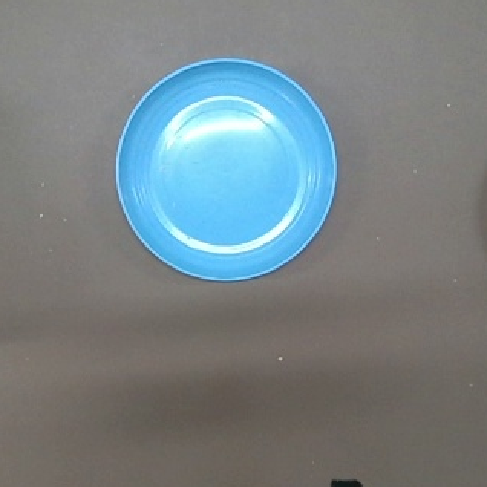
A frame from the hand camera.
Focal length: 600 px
| the blue plate est. width | 19.7 cm |
